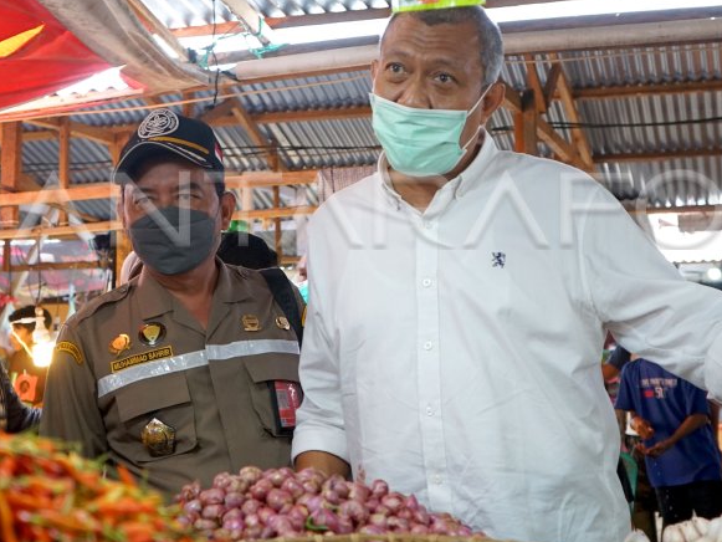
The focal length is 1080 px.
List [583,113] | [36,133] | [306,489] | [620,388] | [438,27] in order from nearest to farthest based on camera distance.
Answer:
[306,489]
[438,27]
[620,388]
[583,113]
[36,133]

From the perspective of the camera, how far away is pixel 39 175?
13387mm

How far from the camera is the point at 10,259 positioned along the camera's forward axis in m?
13.2

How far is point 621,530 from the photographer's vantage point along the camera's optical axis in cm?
250

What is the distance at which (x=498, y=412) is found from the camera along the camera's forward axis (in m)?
2.42

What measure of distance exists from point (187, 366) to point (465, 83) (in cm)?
113

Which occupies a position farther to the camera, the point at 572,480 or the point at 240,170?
the point at 240,170

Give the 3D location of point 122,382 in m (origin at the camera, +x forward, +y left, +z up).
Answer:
(3.04, 0.64, -0.30)

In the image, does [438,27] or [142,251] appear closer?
[438,27]

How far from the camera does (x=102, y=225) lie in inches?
356

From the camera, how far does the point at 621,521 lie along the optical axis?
2.50 metres

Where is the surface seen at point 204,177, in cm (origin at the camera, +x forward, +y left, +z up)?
(322, 46, 28)

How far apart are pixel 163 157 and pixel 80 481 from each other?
2047 millimetres

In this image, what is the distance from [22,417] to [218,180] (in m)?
2.29

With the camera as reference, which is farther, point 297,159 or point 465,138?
point 297,159

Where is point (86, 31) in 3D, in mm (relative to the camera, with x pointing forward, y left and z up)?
(4549, 1130, 992)

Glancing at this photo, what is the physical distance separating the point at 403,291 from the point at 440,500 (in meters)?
0.48

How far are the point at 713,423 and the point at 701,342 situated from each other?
4507mm

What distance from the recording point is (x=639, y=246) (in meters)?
2.46

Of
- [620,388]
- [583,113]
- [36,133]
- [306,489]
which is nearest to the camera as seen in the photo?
[306,489]

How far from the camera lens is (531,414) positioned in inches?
95.3

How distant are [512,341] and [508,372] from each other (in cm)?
7

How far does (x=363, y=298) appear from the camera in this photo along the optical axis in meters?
2.60
